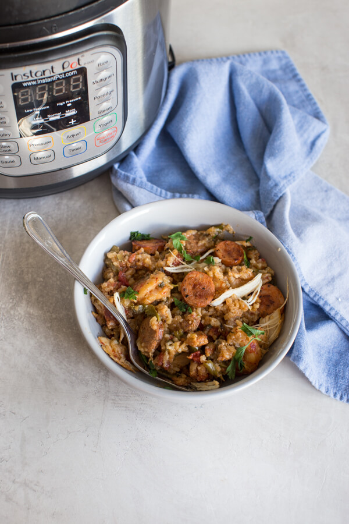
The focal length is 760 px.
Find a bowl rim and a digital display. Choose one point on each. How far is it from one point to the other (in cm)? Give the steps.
Bowl rim: at (155, 386), depth ~ 54.3 cm
Digital display: at (52, 102), depth ~ 55.4 cm
Difference across the image ~ 22.0 cm
Depth difference = 55.4 - 54.3 = 1.1 cm
Distance = sqrt(difference across the image**2 + depth difference**2) = sqrt(22.0**2 + 1.1**2) = 22.0 cm
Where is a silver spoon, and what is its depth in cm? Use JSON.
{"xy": [74, 269], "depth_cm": 57.6}
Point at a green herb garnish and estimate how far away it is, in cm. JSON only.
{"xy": [242, 350], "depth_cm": 56.4}
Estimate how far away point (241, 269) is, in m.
0.606
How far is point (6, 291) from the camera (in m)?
0.641
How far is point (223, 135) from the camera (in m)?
0.734
